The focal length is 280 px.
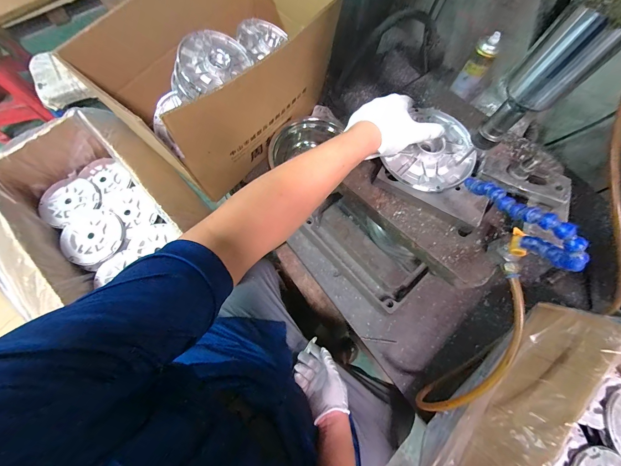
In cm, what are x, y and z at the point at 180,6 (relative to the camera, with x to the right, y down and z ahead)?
(-27.6, -47.9, 59.2)

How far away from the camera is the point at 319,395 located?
0.538 m

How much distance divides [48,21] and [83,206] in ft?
5.715

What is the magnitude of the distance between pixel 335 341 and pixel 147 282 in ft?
3.215

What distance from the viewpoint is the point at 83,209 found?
699mm

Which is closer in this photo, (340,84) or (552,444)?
(552,444)

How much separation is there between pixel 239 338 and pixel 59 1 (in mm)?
2219

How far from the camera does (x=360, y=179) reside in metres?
0.423

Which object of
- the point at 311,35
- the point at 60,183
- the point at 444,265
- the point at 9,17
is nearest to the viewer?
the point at 444,265

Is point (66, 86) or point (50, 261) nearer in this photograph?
point (50, 261)

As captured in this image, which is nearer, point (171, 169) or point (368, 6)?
point (368, 6)

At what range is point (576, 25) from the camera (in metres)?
0.220

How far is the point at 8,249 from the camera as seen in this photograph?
0.572 meters

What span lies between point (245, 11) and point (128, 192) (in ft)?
1.782

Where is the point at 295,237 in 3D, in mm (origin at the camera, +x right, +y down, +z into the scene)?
(-39, 11, 713)

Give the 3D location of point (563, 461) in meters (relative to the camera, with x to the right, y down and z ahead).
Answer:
(0.443, 0.401, 0.502)

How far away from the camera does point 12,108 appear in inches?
54.78

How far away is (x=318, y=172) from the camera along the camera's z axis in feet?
1.103

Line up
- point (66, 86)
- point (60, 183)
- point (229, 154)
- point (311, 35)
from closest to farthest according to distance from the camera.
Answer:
point (311, 35), point (229, 154), point (60, 183), point (66, 86)

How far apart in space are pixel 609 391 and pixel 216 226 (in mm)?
761

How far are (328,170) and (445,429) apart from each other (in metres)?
0.498

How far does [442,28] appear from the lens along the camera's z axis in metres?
1.009

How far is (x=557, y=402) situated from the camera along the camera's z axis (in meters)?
0.446
